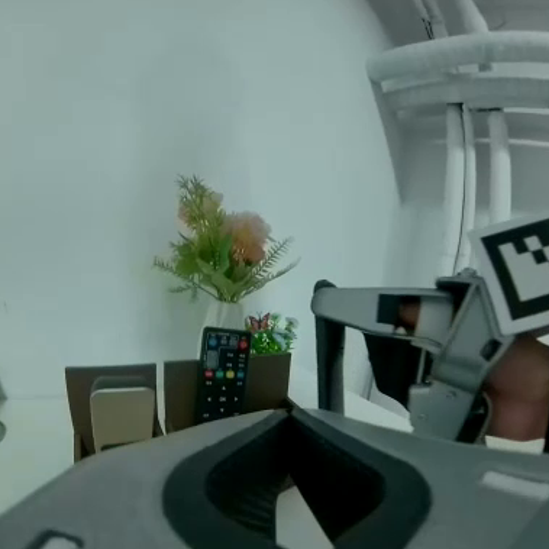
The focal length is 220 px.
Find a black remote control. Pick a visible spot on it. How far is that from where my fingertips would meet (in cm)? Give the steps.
Where the fingertips would meet: pixel (305, 407), depth ≈ 11.0 cm
Black remote control: pixel (226, 349), depth ≈ 20.4 cm
Ahead = object depth − fingertip depth = 20.4 − 11.0 = 9.4 cm
Right of the fingertips ≈ -7.0 cm
Down from the fingertips ≈ -1.2 cm
Straight-line distance = √(ahead² + right² + down²) = √(9.4² + (-7.0)² + (-1.2)²) = 11.8 cm
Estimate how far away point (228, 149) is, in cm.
37.9
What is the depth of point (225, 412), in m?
0.201
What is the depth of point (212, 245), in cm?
26.5
